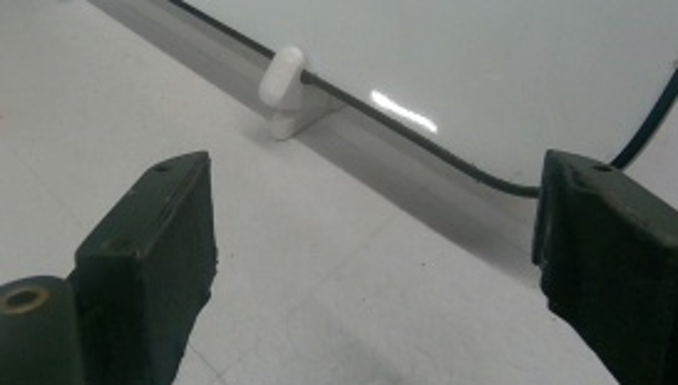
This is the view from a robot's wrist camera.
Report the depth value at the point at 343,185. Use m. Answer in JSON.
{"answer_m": 0.195}
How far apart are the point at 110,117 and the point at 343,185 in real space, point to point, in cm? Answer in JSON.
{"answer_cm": 10.4}
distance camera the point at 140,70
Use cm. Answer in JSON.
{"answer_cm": 24.2}
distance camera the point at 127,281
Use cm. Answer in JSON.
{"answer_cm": 6.7}
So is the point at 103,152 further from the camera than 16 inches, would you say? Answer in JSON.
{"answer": false}
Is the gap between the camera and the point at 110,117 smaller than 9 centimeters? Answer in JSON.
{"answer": false}
